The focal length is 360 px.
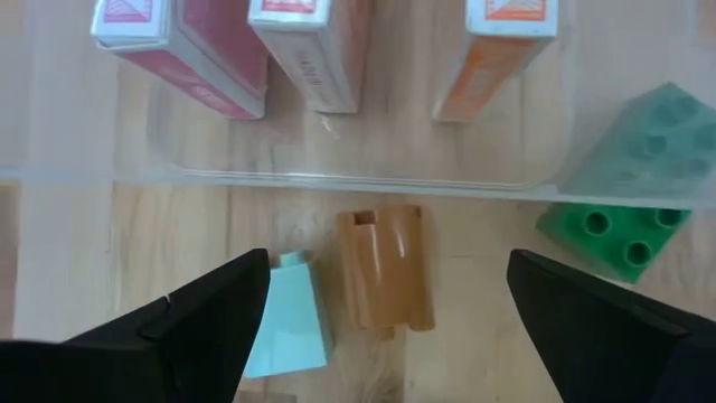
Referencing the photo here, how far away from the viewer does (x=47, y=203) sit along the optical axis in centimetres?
15.9

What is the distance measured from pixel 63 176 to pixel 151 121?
47 mm

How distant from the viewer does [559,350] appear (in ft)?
0.276

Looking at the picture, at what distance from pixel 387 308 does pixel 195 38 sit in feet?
0.321

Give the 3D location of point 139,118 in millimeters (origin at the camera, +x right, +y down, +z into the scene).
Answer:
(-97, -38, 157)

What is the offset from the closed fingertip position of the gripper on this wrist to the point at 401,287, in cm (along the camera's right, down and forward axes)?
(0.4, 0.9, 1.3)

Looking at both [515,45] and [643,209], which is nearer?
[515,45]

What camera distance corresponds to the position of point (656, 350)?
0.197 feet

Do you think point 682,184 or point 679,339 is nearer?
point 679,339

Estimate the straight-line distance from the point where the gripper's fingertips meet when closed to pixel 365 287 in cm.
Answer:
1.9

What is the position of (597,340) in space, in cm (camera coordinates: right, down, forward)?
(4.8, 2.8, 7.3)

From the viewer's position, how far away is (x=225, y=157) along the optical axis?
15.3 centimetres

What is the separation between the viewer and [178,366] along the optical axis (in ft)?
0.203

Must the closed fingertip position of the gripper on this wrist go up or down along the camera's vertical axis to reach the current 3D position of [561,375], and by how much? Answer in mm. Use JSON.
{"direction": "down", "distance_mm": 21}

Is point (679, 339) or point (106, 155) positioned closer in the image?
point (679, 339)

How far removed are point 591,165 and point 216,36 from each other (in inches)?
5.45

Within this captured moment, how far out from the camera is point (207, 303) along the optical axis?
0.071 meters

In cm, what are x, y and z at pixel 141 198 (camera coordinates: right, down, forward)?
(-9.4, -0.3, 15.5)

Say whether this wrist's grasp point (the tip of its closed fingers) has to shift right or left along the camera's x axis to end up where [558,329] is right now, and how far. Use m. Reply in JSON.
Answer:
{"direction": "right", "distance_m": 0.036}

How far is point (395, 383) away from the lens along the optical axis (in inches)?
5.62

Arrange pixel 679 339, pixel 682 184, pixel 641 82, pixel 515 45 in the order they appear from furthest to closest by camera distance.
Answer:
1. pixel 641 82
2. pixel 682 184
3. pixel 515 45
4. pixel 679 339

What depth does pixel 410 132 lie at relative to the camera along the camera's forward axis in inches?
5.76

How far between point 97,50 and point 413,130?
0.145m

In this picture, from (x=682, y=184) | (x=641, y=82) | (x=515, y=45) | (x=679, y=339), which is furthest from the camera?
(x=641, y=82)

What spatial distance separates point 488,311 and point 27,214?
0.203 m

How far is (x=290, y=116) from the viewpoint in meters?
0.151

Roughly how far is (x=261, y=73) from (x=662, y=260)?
0.555 feet
